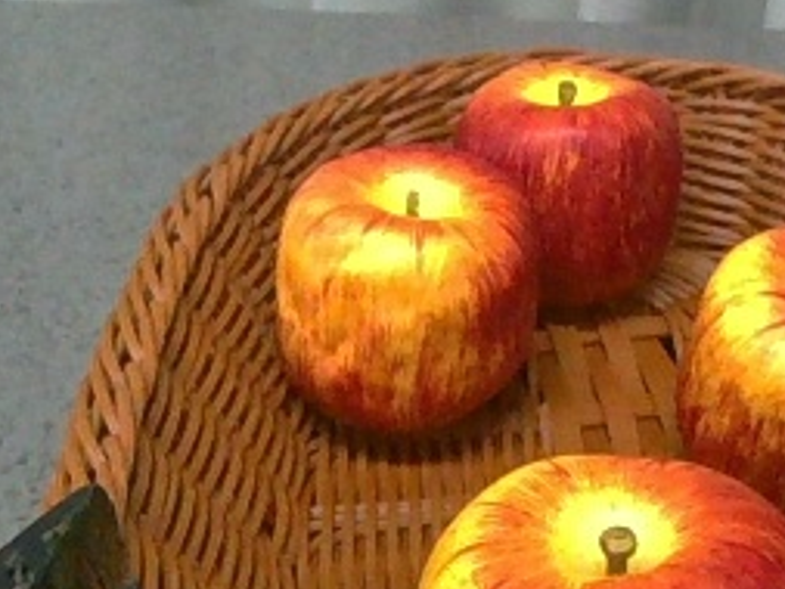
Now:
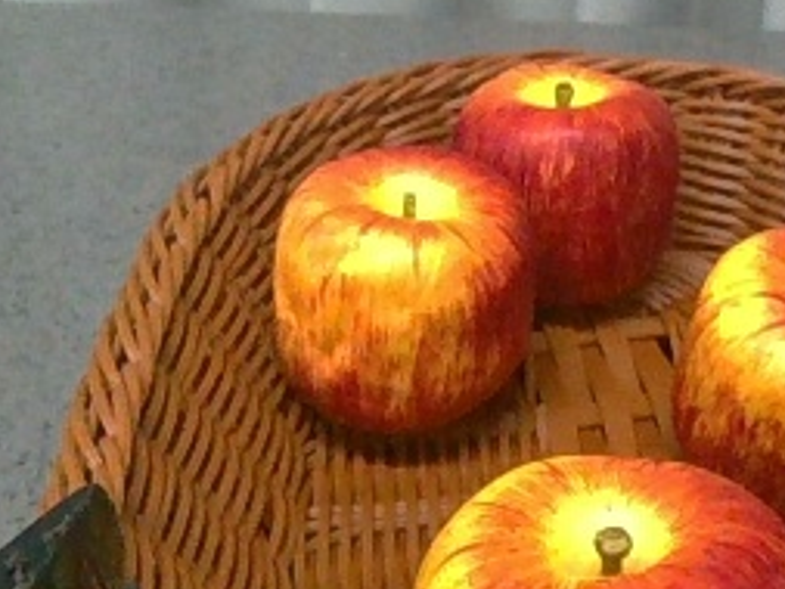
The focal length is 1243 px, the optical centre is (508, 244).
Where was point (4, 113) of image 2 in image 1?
[5, 111]
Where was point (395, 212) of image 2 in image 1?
[398, 210]
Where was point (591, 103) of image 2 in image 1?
[594, 102]
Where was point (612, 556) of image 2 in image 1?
[618, 555]
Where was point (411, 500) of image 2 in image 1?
[414, 499]
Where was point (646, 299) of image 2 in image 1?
[649, 298]
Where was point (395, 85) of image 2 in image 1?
[397, 83]
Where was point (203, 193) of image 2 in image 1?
[205, 192]
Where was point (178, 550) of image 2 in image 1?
[181, 549]
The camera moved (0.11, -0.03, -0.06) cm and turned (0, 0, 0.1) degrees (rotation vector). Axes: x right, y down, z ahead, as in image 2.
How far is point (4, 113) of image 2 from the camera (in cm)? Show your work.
In image 1: (5, 111)
Lens distortion: small
Without the rotation = (5, 111) rotated by (0, 0, -0.1) degrees = (5, 112)
Parallax in x = 5 - 4 = 1 px, too small to triangulate
Estimated depth: about 53.4 cm
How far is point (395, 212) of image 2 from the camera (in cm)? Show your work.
In image 1: (398, 210)
Lens distortion: small
Without the rotation = (398, 210) rotated by (0, 0, -0.1) degrees = (398, 210)
Parallax in x = 398 - 395 = 3 px, too small to triangulate
Estimated depth: about 30.7 cm
